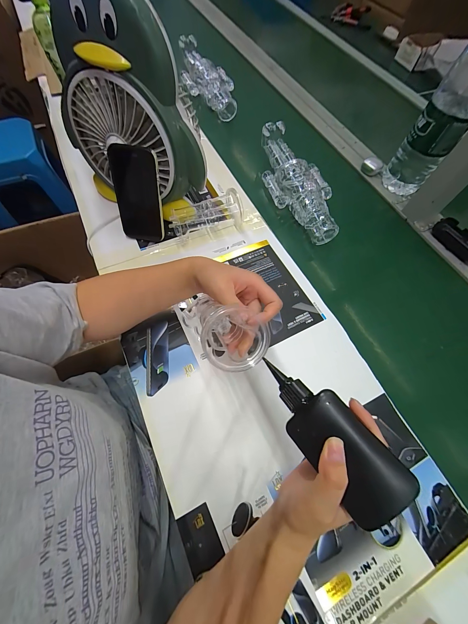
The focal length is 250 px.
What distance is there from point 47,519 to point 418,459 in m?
0.431

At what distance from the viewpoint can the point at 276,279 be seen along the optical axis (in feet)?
1.477

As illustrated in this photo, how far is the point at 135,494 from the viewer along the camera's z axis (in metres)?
0.317

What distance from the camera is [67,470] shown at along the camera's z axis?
0.732ft

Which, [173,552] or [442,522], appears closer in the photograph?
[442,522]

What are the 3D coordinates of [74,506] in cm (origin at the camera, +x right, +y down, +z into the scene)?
(-14.2, 17.3, 21.9)

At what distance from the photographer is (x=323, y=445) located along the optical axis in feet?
0.637

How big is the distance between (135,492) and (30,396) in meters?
0.197

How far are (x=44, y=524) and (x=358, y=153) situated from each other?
852mm

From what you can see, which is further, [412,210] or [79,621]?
[412,210]

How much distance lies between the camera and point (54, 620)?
0.169 meters

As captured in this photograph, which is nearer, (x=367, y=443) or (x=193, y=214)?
(x=367, y=443)

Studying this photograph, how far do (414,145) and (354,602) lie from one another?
0.733 meters

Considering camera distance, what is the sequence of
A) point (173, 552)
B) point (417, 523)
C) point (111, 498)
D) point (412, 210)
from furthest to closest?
point (412, 210)
point (173, 552)
point (417, 523)
point (111, 498)

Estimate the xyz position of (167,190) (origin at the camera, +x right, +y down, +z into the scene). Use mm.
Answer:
(-118, -216, 438)

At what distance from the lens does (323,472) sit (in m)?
0.186

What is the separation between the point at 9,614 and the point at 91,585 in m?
0.055

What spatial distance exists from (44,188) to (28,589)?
1295 mm

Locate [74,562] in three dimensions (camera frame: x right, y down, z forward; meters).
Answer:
(-0.128, 0.202, 0.198)

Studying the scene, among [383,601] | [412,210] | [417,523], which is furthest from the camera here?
[412,210]

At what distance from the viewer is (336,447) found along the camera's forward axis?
189 millimetres

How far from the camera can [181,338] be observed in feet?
1.296

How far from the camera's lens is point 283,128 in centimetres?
54.6
